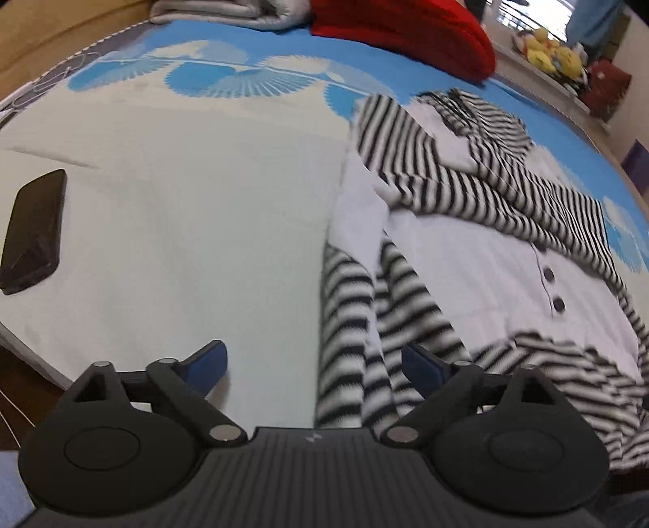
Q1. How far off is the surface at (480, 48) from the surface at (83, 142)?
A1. approx. 975 mm

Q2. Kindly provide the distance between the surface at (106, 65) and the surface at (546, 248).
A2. approx. 921 mm

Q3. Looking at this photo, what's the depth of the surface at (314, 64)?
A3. approx. 520 mm

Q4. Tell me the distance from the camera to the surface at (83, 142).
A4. approx. 290 mm

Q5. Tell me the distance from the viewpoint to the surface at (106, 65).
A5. approx. 445 mm

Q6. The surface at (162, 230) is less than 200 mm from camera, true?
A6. no

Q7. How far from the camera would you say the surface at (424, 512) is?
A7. approx. 36 mm

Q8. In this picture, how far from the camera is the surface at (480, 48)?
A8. approx. 601 mm

